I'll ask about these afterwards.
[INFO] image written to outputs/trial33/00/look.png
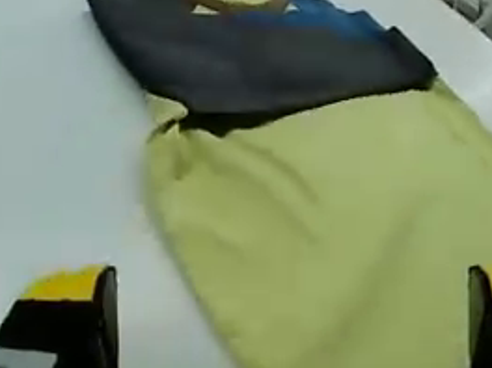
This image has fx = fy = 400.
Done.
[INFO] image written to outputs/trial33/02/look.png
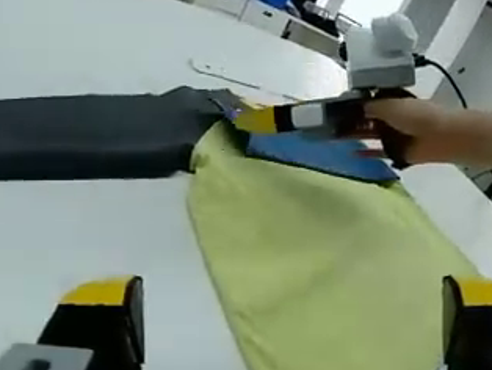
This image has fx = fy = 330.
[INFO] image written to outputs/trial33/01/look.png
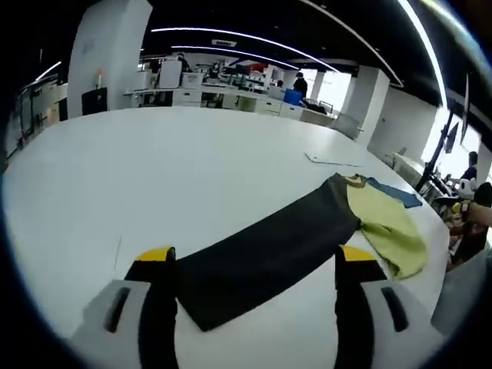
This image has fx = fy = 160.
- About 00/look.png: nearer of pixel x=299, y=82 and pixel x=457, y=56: pixel x=299, y=82
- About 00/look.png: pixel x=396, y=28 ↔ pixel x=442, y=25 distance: 28.3 cm
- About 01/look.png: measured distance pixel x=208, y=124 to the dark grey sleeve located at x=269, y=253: 52.4 cm
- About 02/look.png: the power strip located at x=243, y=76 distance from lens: 58.2 cm
